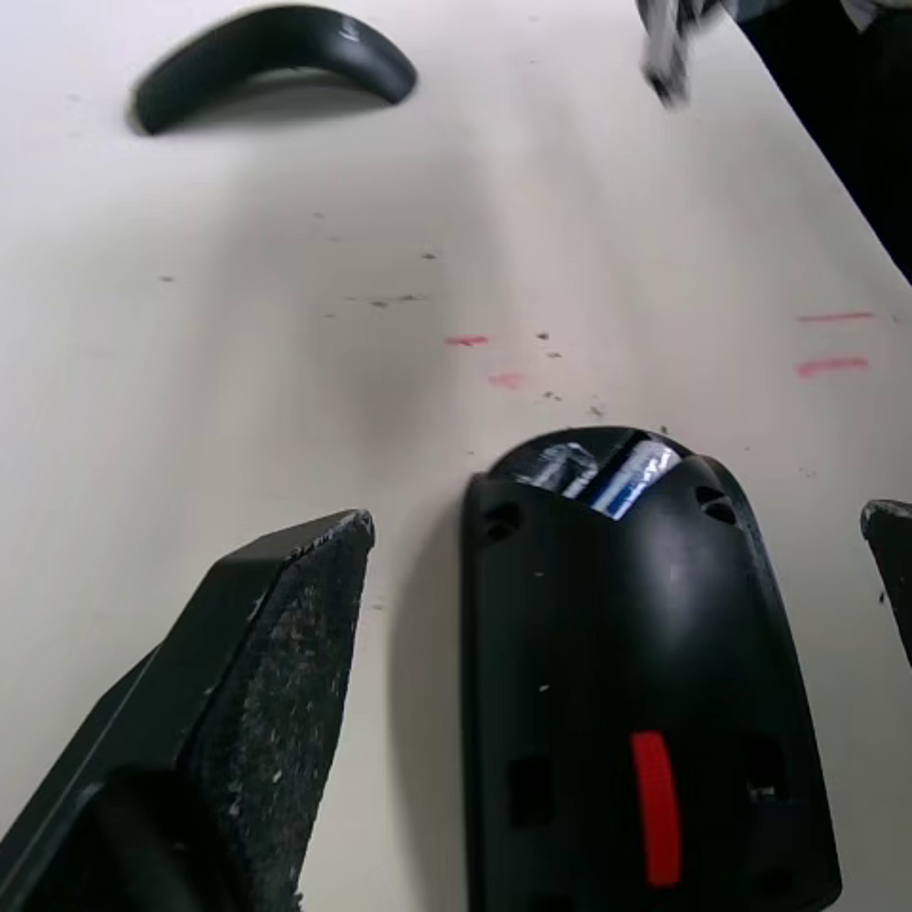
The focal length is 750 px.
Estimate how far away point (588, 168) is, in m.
0.263
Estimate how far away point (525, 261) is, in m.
0.228
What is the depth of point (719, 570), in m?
0.134
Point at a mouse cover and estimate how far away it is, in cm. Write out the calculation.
Pixel: (274, 59)
Edge pixels: (138, 80), (397, 47)
Size in pixels = √((397 - 138)² + (80 - 47)²) = 261 px
Real size ≈ 10.3 cm
Depth = focal length × real size / size in pixels = 750 × 10.3 / 261 = 29.6 cm
